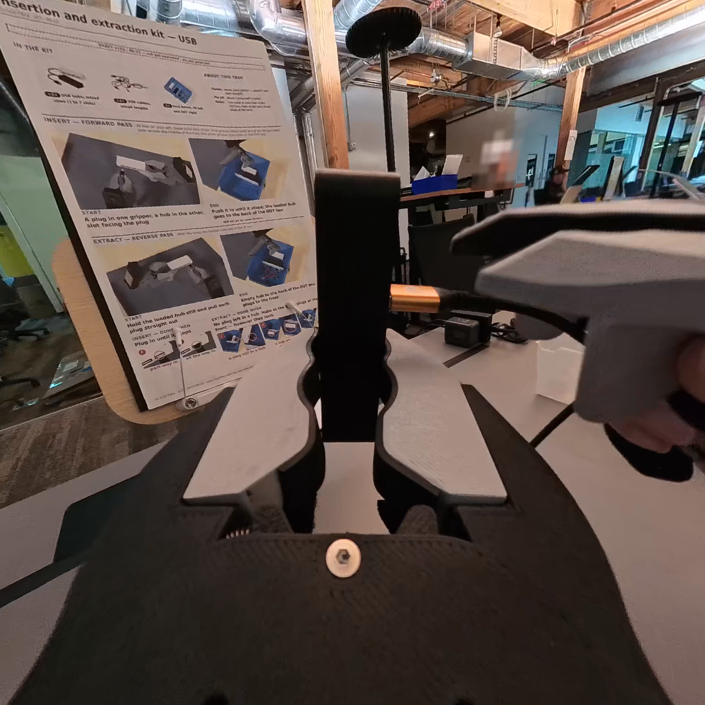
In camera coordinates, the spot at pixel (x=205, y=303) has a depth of 382 millimetres.
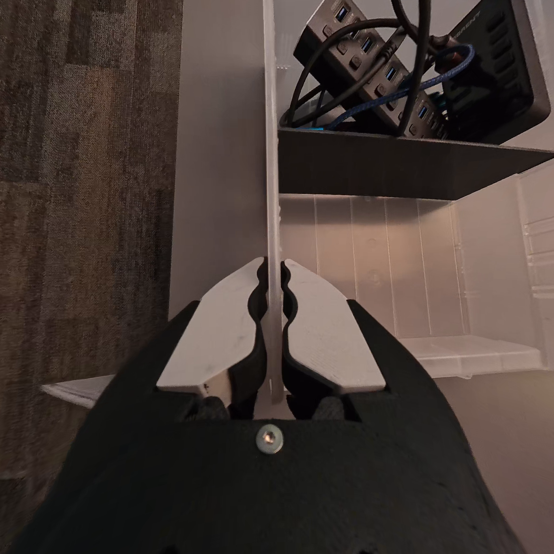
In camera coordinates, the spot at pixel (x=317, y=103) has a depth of 216 millimetres.
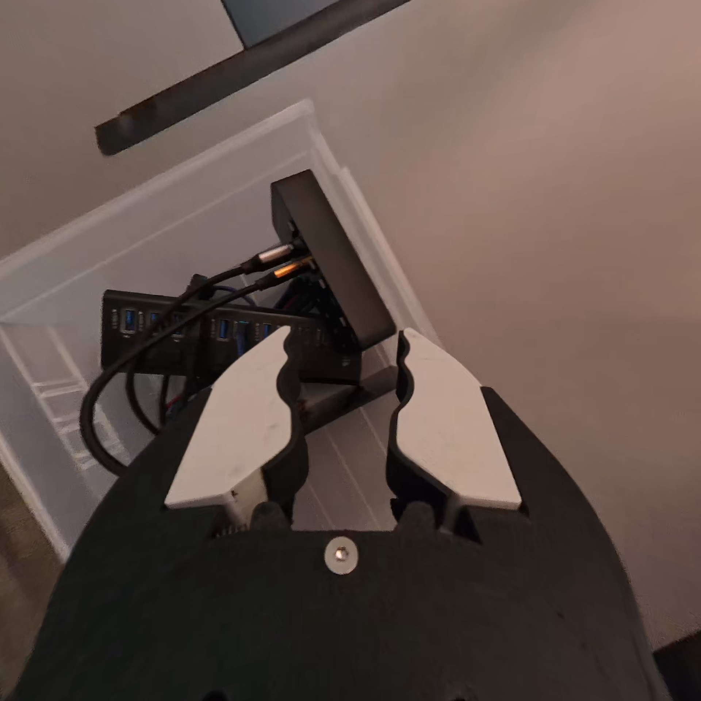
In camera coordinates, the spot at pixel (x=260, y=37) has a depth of 231 millimetres.
